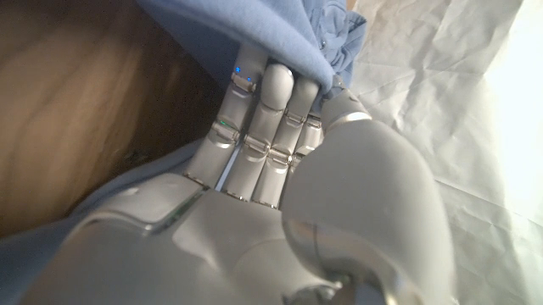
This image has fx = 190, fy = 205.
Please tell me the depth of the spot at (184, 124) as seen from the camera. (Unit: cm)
Estimated at 19.1 cm.

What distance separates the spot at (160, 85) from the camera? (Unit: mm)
153 mm or so.

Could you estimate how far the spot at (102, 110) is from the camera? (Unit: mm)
I'd say 126 mm.

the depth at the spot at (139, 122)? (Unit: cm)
15.0 cm from the camera.

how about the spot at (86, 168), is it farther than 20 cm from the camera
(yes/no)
no

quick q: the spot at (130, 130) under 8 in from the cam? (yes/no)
yes

